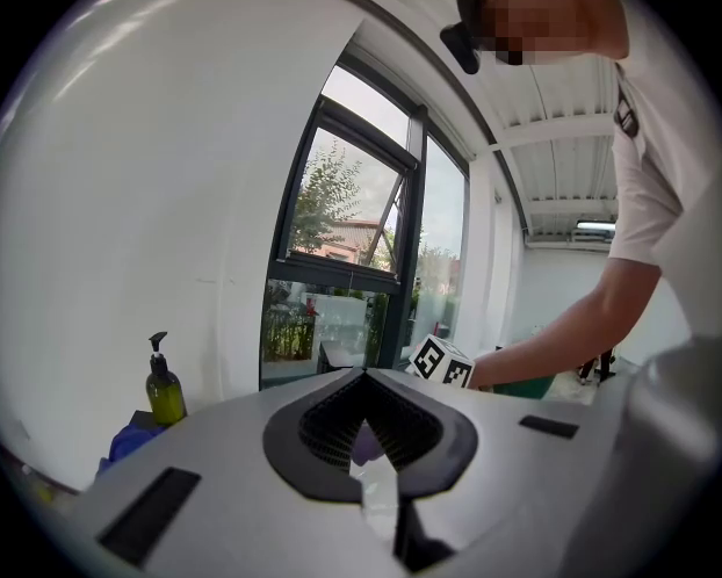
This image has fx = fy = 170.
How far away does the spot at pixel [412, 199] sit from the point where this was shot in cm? 100.4
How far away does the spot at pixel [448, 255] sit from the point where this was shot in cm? 163.0
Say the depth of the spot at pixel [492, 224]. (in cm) 135.5
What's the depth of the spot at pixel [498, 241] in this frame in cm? 199.7
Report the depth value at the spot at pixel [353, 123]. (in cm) 71.1
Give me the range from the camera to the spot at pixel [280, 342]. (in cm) 84.6
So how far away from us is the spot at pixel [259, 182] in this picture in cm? 33.1
